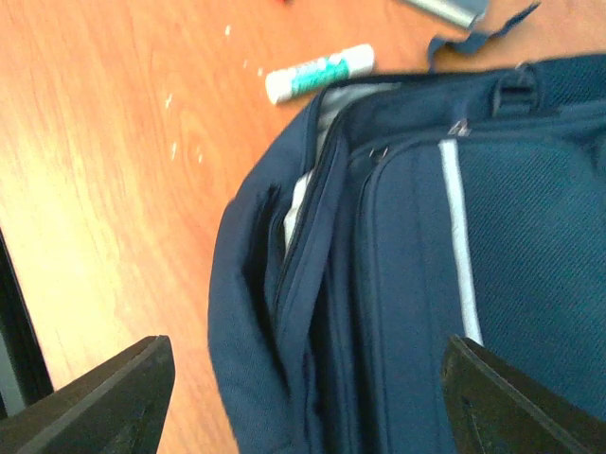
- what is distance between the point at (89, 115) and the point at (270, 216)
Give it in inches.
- 6.0 in
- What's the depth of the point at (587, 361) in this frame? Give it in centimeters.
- Looks like 20.0 cm.
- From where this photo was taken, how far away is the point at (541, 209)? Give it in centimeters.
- About 21.5 cm from the camera.
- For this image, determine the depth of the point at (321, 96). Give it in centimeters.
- Roughly 23.7 cm.
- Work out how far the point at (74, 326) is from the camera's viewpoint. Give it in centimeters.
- About 22.7 cm.
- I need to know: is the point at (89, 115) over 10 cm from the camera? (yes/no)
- yes
